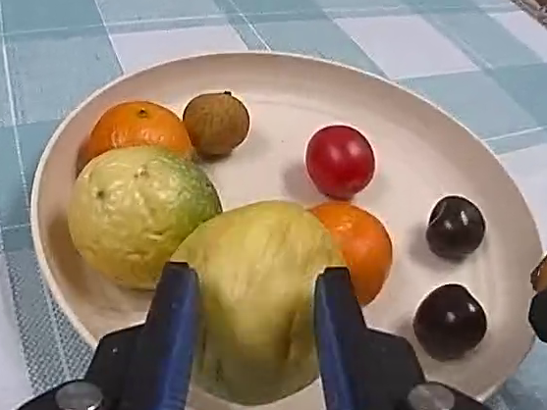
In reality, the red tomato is 3.5 cm wide.
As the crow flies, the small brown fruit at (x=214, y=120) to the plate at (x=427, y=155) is 12.0 cm.
